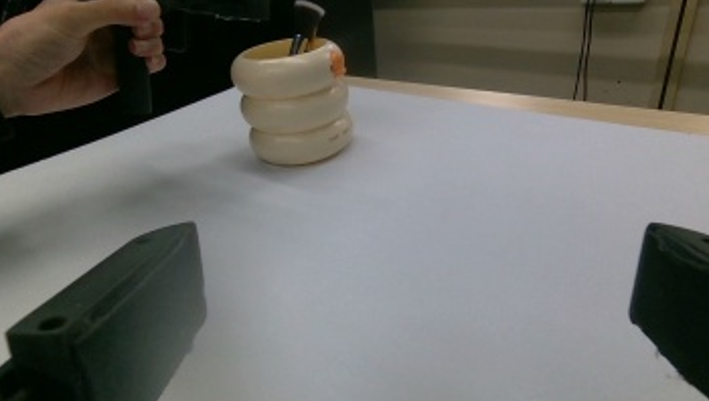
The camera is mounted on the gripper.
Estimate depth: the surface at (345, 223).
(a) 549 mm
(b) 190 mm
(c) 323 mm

c

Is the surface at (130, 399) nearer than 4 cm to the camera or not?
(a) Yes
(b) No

b

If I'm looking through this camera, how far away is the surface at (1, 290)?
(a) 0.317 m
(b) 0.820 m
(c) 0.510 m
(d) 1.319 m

a

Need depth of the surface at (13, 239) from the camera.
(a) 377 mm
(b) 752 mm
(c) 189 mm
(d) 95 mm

a

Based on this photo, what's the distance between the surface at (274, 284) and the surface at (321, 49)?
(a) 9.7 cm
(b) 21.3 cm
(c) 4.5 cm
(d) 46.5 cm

b

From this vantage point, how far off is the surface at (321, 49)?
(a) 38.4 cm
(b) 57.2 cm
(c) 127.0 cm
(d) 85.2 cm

a

